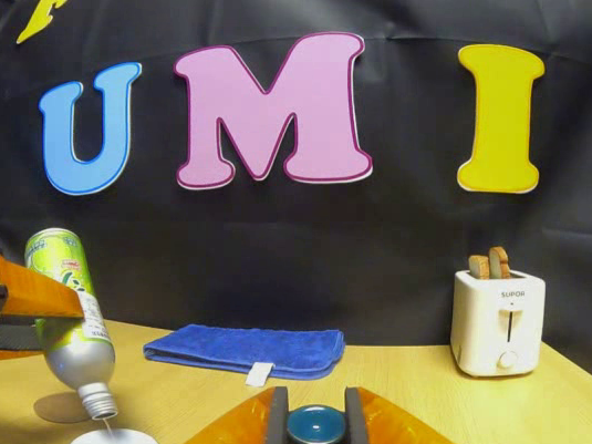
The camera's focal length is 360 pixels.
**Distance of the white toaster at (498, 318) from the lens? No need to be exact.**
42cm

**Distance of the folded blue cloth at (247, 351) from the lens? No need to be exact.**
62cm

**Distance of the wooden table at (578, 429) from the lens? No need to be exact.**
24cm

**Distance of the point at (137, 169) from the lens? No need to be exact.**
73cm

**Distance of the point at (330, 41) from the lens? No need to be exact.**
60cm

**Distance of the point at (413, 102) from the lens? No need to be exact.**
58cm

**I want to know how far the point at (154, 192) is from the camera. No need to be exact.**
73cm

